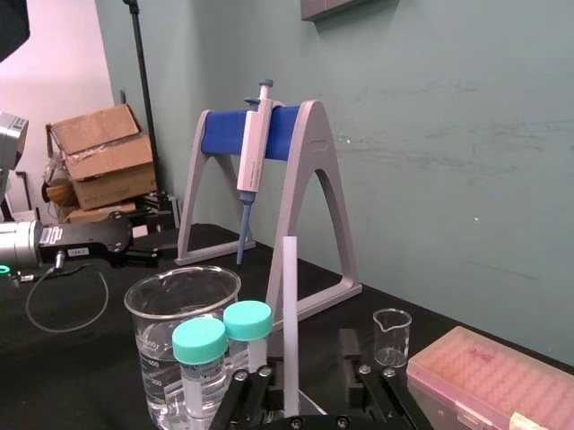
(1) Give the depth of pixel (134, 155) relative to the camera. [inches]
Solution: 68.1
(2) Does pixel (240, 336) appear deeper in the image than pixel (373, 133)? Answer yes or no.
Solution: no
(3) Estimate the distance between the camera and pixel (194, 93). [inches]
Solution: 56.1
(4) Measure how far pixel (373, 133) and pixel (194, 93) are from each other. [inches]
Solution: 36.0
(5) Not the pixel distance, the real one: how far is pixel (224, 384) from pixel (134, 155)? [inches]
Solution: 67.6
(6) which one closer to camera, pixel (224, 384) or pixel (255, 62)?
Solution: pixel (224, 384)
(7) How much distance lies between pixel (255, 62) and pixel (240, 336), point to point? [inches]
Solution: 39.6
(8) Quick one: depth of pixel (171, 412)? [inches]
Solution: 10.7
